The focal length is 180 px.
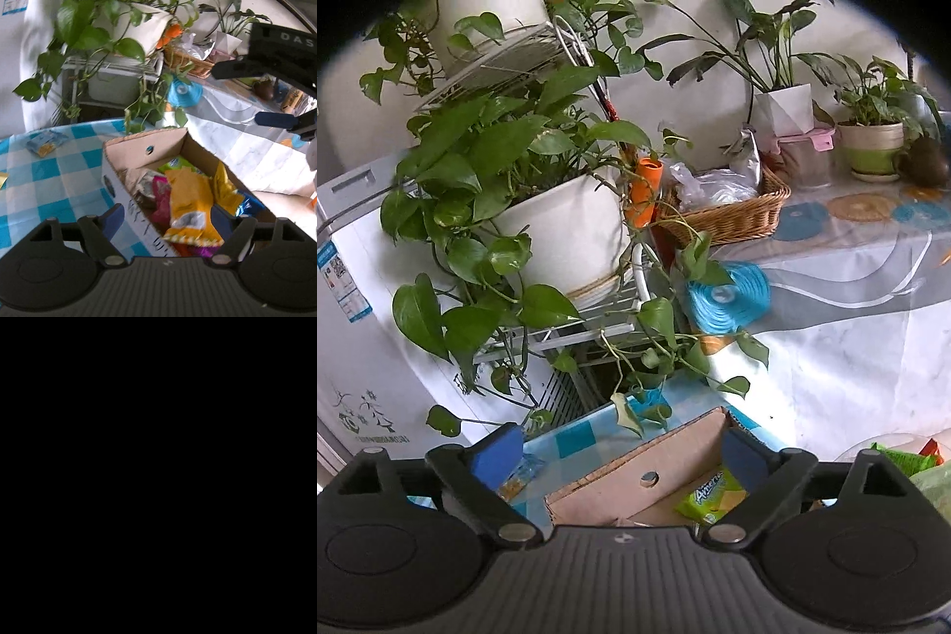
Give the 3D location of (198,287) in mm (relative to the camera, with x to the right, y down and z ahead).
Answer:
(12, 39, 44)

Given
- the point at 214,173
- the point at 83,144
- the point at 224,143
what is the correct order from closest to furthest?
the point at 214,173
the point at 83,144
the point at 224,143

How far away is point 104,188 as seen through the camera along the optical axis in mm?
301

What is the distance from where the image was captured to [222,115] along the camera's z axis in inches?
21.19

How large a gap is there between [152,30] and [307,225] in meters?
1.24

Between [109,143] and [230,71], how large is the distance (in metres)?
0.20

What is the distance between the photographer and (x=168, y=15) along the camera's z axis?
1.054 ft

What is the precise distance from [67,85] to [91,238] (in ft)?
2.09

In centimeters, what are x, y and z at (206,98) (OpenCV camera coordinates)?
(13.7, -17.3, 49.6)

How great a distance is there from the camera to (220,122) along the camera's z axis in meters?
0.56

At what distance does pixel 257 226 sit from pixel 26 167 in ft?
1.21

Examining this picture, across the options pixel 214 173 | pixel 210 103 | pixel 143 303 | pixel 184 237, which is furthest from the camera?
pixel 210 103

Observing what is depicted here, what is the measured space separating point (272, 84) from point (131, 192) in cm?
78.4

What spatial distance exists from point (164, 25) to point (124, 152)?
1.061ft

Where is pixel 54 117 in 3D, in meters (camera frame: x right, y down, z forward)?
(-0.356, -0.141, 0.540)

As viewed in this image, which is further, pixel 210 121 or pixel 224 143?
pixel 224 143

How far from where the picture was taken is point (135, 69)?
37.1 cm

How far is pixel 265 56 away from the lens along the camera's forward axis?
0.280 ft

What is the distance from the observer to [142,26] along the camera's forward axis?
0.31 m

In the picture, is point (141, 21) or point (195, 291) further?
point (141, 21)

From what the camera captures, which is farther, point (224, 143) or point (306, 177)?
point (306, 177)

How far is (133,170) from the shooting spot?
1.044ft

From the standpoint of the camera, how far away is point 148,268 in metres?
0.05
